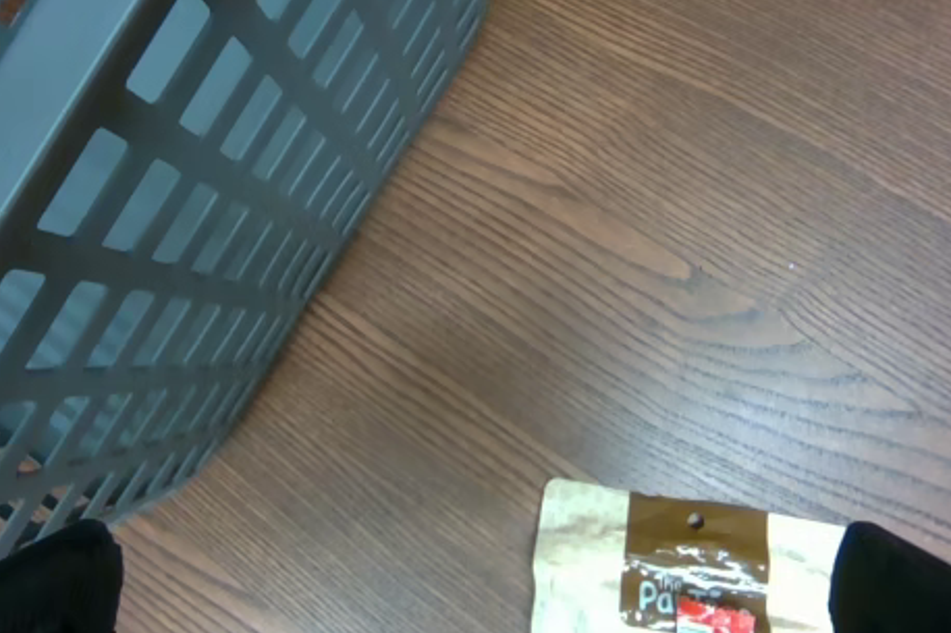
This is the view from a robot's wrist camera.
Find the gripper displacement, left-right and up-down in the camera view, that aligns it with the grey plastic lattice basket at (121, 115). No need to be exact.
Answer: 3 inches to the left, 2 inches up.
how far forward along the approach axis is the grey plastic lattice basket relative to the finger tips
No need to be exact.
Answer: ~3 inches.
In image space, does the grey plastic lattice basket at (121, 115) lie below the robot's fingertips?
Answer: No.
